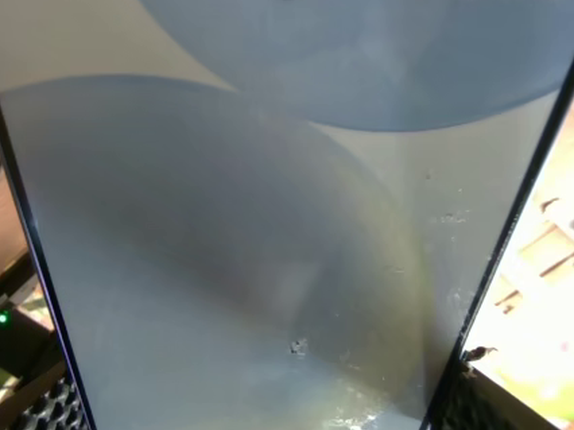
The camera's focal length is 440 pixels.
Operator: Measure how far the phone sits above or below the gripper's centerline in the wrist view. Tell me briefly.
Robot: Jog 5.6 centimetres up.
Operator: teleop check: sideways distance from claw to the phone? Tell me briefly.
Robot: It's 0.5 centimetres to the right.
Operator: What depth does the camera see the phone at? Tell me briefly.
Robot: Roughly 6.2 centimetres.
